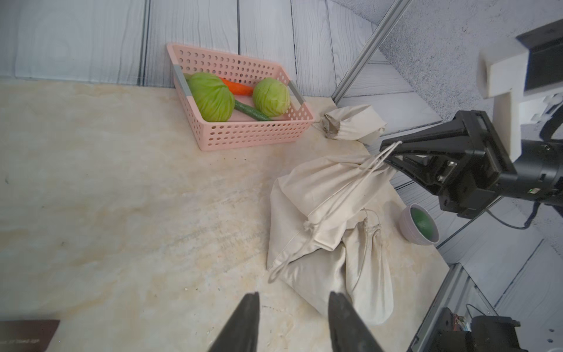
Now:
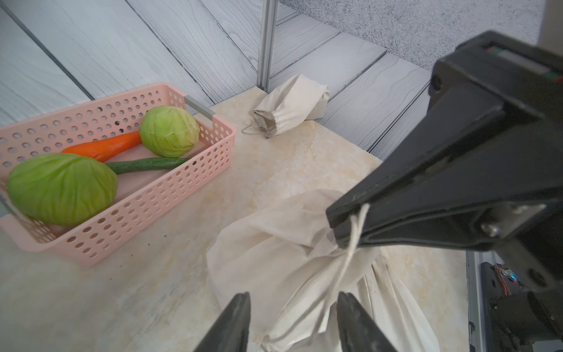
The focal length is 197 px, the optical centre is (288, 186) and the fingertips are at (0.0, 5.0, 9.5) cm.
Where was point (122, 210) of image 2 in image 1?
[232, 128]
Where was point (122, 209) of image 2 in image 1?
[232, 127]
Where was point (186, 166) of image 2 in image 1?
[273, 124]
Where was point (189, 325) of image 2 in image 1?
[244, 215]
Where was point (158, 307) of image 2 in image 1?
[231, 195]
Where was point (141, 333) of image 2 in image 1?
[219, 202]
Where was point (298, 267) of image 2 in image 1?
[351, 176]
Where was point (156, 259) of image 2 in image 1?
[236, 169]
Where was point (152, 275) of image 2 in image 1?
[232, 176]
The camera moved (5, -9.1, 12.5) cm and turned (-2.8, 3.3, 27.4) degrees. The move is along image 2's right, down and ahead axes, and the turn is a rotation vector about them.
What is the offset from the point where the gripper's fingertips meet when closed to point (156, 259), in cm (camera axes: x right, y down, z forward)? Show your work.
In image 1: (236, 169)
Lens distortion: small, but non-square pixels can throw off triangulation
Depth ≈ 27.9 cm
Right of the camera ≈ -18.7 cm
Down from the camera ≈ 9.7 cm
Offset = (right, down, depth) - fingertips = (-18.7, 9.7, 27.9) - (0.0, 5.0, 9.5) = (-18.7, 4.7, 18.4) cm
Between the fingers? no
